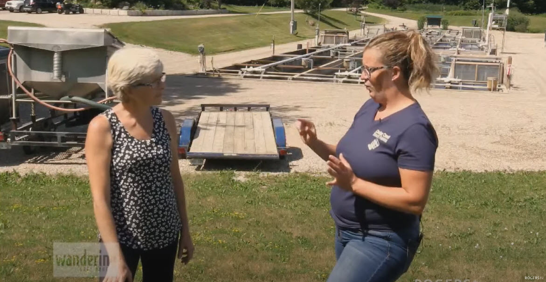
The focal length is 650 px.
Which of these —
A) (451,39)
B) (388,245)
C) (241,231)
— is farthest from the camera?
(451,39)

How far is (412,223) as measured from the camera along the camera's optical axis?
10.9 feet

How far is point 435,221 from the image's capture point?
25.6 ft

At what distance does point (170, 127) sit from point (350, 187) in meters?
1.06

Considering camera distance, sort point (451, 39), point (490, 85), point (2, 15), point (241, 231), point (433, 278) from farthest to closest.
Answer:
point (451, 39) > point (2, 15) > point (490, 85) > point (241, 231) > point (433, 278)

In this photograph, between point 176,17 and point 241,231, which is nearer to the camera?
point 241,231

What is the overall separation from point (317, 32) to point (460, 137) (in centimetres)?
3558

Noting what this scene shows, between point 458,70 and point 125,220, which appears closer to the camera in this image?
point 125,220

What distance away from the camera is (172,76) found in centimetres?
2597

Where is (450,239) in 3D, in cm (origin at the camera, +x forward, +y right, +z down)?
(701, 190, 105)

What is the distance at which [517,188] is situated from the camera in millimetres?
10000

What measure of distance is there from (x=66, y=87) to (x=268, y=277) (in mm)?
7511

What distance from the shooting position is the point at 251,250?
6.32 m

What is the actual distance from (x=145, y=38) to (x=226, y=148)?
27295 millimetres

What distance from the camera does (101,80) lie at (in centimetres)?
1164

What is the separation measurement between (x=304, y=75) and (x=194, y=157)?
1734cm

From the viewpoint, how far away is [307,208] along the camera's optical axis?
330 inches

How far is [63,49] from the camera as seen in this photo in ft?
37.1

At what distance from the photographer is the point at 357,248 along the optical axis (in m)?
3.30

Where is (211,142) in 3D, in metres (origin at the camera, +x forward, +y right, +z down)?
(11.84, -1.10, 0.03)

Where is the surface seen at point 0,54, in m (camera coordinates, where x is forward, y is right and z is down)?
(12.14, -5.05, -1.60)

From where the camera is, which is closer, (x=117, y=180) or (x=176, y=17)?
(x=117, y=180)

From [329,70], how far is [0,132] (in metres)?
24.2
